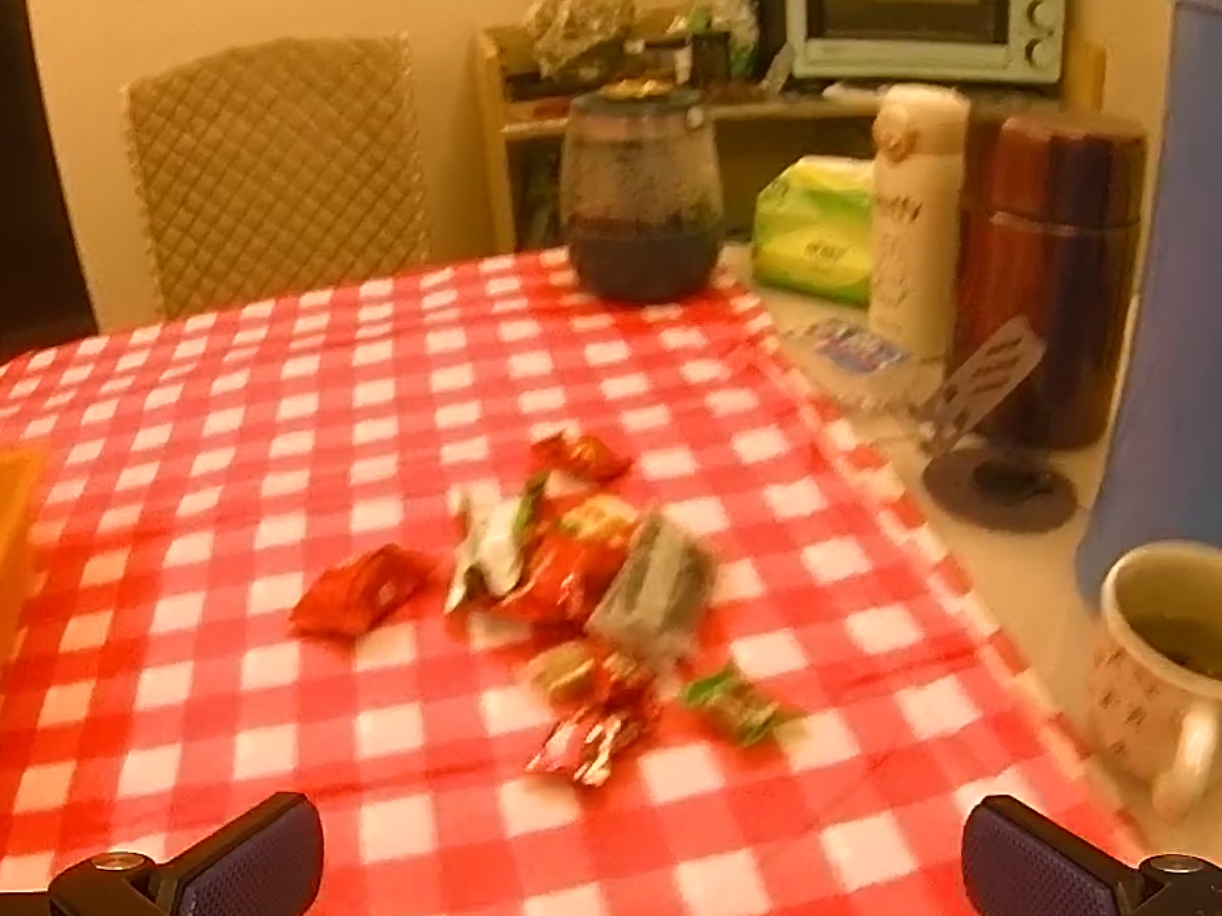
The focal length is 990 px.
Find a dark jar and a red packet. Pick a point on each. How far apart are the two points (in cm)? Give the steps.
Dark jar: at (641, 210), depth ~ 70.8 cm
Red packet: at (363, 591), depth ~ 44.6 cm
Difference across the image ~ 30.7 cm
Depth difference = 70.8 - 44.6 = 26.2 cm
Distance = sqrt(difference across the image**2 + depth difference**2) = sqrt(30.7**2 + 26.2**2) = 40.4 cm
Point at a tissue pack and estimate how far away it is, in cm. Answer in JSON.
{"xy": [815, 220], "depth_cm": 74.3}
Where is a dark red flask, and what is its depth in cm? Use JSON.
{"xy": [1040, 262], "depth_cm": 50.7}
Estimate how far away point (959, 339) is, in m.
0.582
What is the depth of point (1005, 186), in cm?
50.2
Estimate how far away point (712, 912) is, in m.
0.325
